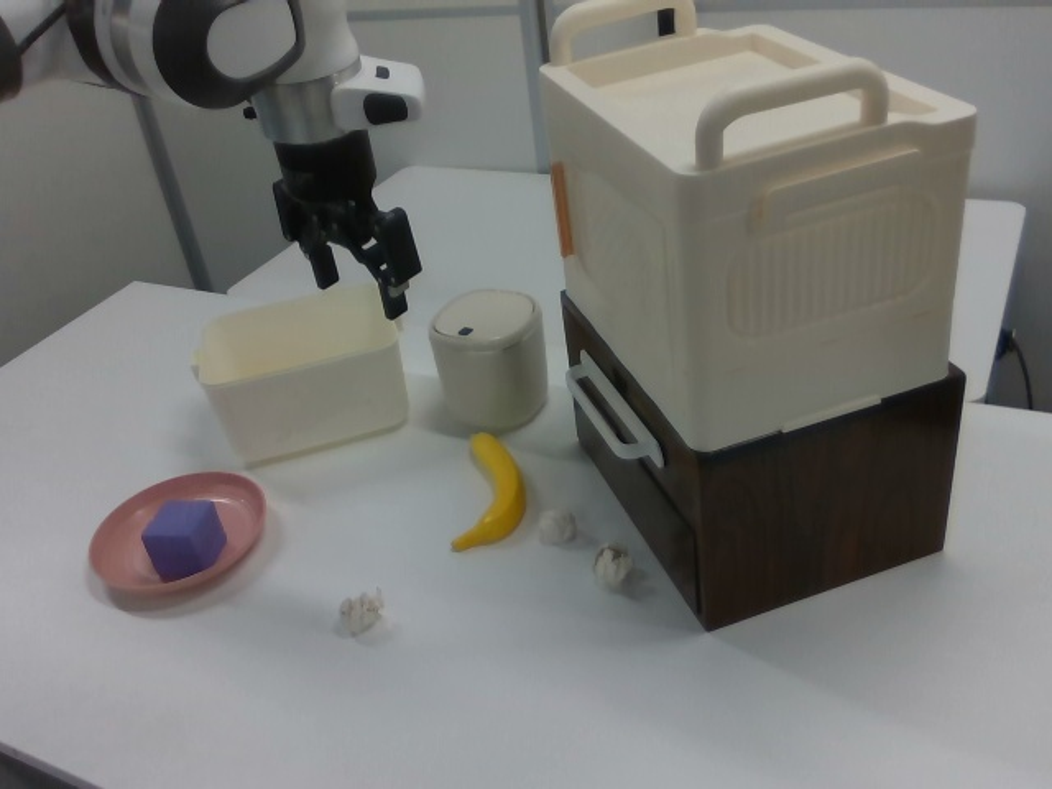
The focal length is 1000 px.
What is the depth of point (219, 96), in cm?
66.1
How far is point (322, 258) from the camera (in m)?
0.902
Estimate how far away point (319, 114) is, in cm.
74.3
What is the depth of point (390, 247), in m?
0.801
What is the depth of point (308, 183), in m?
0.785
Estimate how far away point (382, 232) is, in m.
0.794
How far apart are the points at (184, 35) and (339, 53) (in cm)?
13.4
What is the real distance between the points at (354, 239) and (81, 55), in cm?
23.9
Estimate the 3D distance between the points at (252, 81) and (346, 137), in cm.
12.6
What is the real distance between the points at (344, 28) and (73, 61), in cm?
18.9
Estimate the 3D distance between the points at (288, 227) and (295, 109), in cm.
16.6
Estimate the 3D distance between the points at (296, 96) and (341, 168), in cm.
6.8
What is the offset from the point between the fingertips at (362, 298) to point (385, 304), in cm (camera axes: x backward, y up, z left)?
4.2, -1.0, -2.7
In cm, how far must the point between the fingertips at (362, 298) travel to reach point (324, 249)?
5.7
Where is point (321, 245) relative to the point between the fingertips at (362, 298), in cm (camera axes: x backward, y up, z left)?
-0.1, 4.7, 3.7
